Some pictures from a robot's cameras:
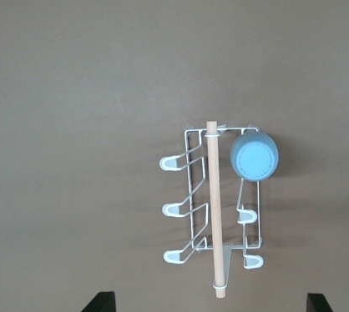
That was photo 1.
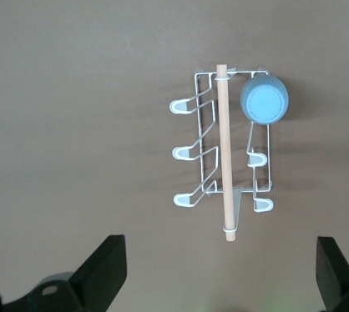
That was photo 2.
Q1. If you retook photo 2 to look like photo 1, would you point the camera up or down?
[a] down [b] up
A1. [b]

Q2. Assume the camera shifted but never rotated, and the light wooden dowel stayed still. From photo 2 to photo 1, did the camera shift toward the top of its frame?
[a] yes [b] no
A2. [a]

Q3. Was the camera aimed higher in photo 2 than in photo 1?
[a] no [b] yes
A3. [a]

